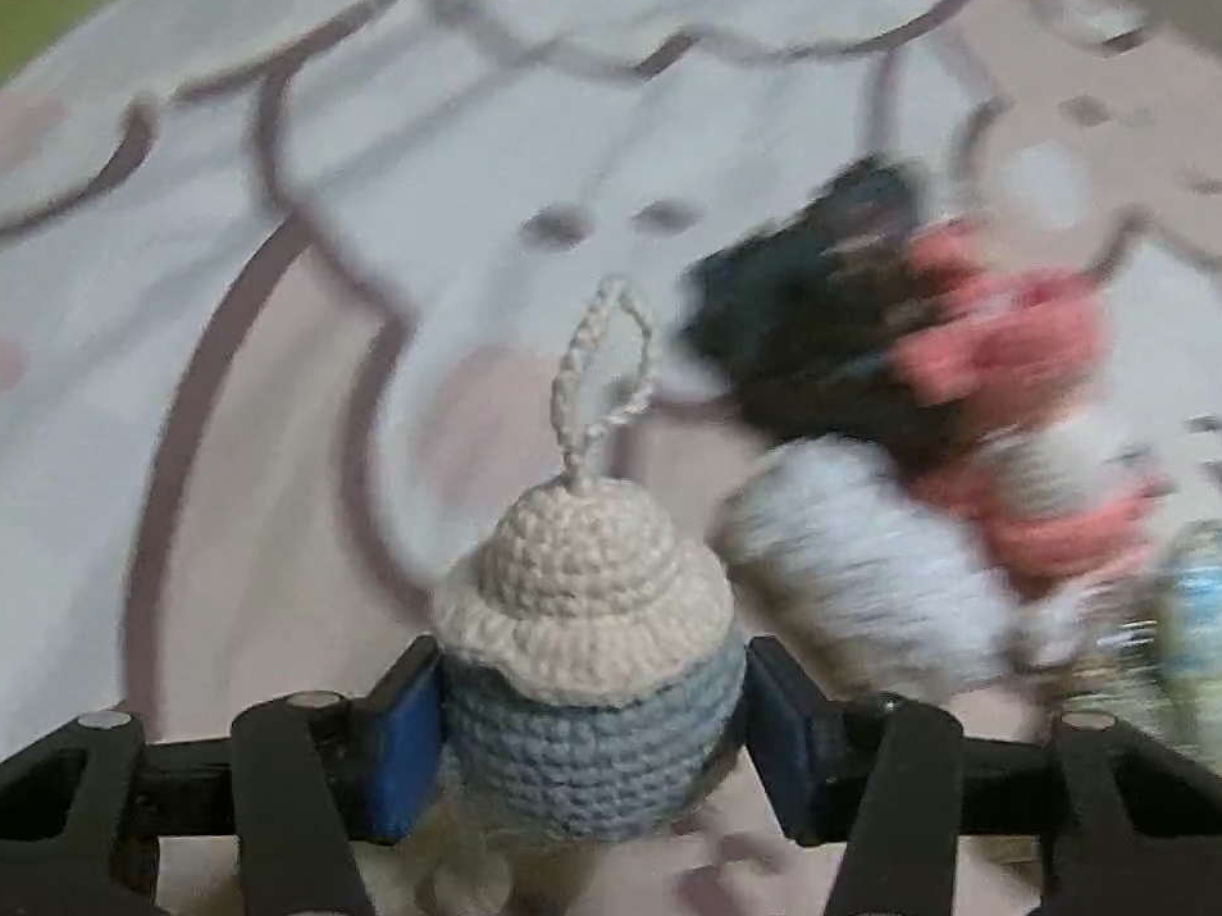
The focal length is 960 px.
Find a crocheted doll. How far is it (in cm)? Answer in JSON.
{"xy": [589, 637], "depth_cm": 12.2}
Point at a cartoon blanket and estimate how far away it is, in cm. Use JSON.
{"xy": [155, 400], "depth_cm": 24.4}
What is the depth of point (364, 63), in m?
0.35
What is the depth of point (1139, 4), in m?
0.62
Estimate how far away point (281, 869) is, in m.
0.07
